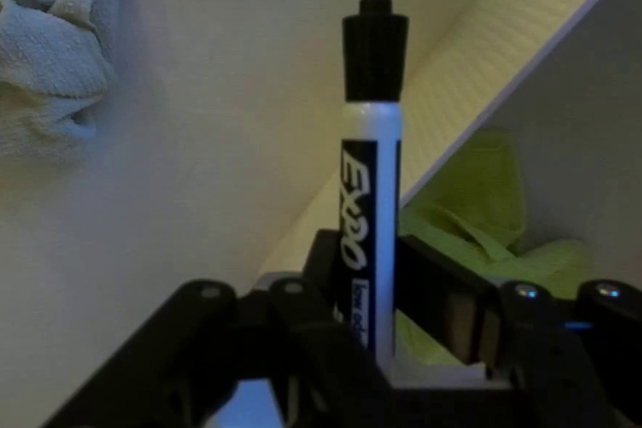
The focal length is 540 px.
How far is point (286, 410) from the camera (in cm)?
11.0
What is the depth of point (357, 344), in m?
0.098
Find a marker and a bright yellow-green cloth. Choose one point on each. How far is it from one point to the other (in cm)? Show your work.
Marker: pixel (375, 28), depth ≈ 13.7 cm
Bright yellow-green cloth: pixel (463, 215), depth ≈ 41.3 cm
Gap across the image ≈ 13.7 cm
Depth gap = 41.3 − 13.7 = 27.6 cm
Straight-line distance = √(gap across the image² + depth gap²) = √(13.7² + 27.6²) = 30.8 cm
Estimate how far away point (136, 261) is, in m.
0.502
